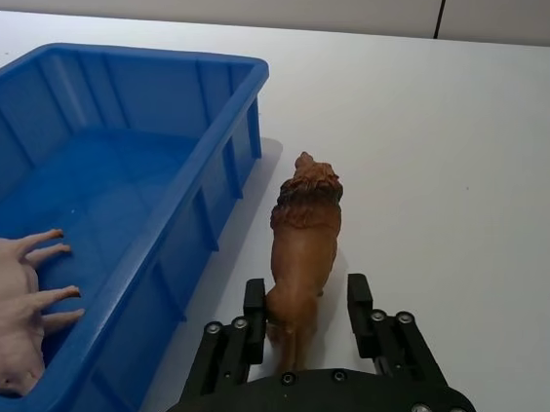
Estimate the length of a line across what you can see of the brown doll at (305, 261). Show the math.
Physical size ≈ 2.8 cm
Edge pixels: (272, 260), (334, 263)
Apparent size = √((334 - 272)² + (263 - 260)²) = 62 px
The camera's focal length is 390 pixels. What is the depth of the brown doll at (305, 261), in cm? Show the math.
Depth = focal length × physical size / apparent size = 390 × 2.8 / 62 = 17.6 cm
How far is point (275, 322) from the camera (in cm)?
15.8
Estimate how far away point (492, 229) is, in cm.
25.0
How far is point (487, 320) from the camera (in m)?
0.203
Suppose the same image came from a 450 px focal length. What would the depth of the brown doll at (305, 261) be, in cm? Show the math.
Depth = focal length × physical size / apparent size = 450 × 2.8 / 62 = 20.3 cm
